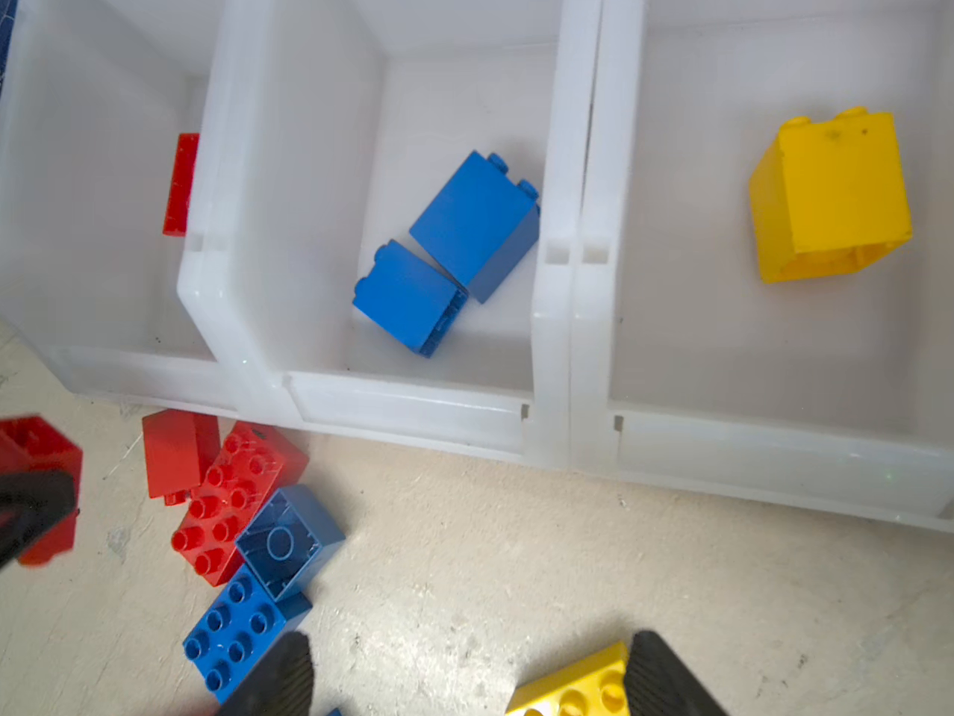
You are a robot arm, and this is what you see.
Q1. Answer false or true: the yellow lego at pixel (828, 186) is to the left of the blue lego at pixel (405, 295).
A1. false

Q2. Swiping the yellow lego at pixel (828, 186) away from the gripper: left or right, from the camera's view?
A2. right

